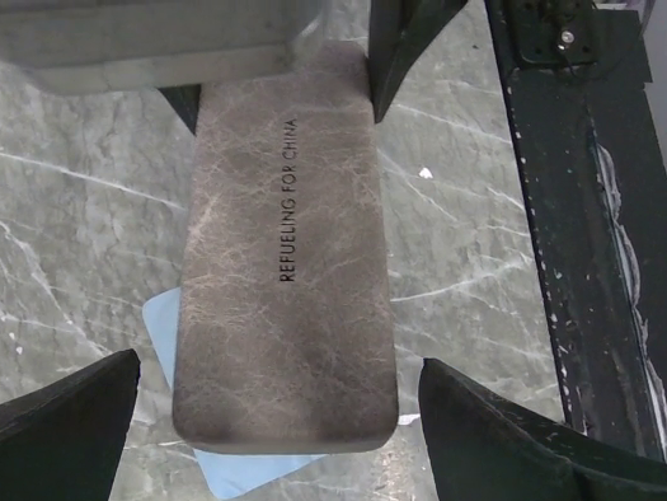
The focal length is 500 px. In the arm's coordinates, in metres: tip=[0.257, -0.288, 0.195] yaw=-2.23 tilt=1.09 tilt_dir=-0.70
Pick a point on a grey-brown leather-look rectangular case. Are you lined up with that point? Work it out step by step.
Grey-brown leather-look rectangular case: pixel (286, 342)
Where the gripper would land, going straight down: (277, 367)
Offset right in the image ~ 0.002 m
Offset up in the image ~ 0.007 m
Image right, in the arm's axes = (cos(yaw), sin(yaw)) = (cos(-2.23), sin(-2.23)) = (-0.612, -0.790)
Image up, in the arm's axes = (-sin(yaw), cos(yaw)) = (0.790, -0.612)
Move = offset right * image right + offset up * image up = 0.002 * (-0.612, -0.790) + 0.007 * (0.790, -0.612) = (0.004, -0.006) m
Goal = tip + move = (0.257, -0.288) + (0.004, -0.006) = (0.261, -0.294) m
Length of the move = sqrt(0.004**2 + (-0.006)**2) = 0.007 m
Lined up (within 0.02 m)? 0.007 < 0.02, so yes
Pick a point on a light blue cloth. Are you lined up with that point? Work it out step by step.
Light blue cloth: pixel (231, 476)
Where the gripper would land, going straight down: (277, 367)
Offset right in the image ~ -0.025 m
Offset up in the image ~ -0.054 m
Image right, in the arm's axes = (cos(yaw), sin(yaw)) = (cos(-2.23), sin(-2.23)) = (-0.612, -0.790)
Image up, in the arm's axes = (-sin(yaw), cos(yaw)) = (0.790, -0.612)
Move = offset right * image right + offset up * image up = -0.025 * (-0.612, -0.790) + (-0.054) * (0.790, -0.612) = (-0.027, 0.053) m
Goal = tip + move = (0.257, -0.288) + (-0.027, 0.053) = (0.230, -0.235) m
Length of the move = sqrt((-0.027)**2 + 0.053**2) = 0.059 m
Lined up (within 0.02 m)? 0.059 >= 0.02, so no
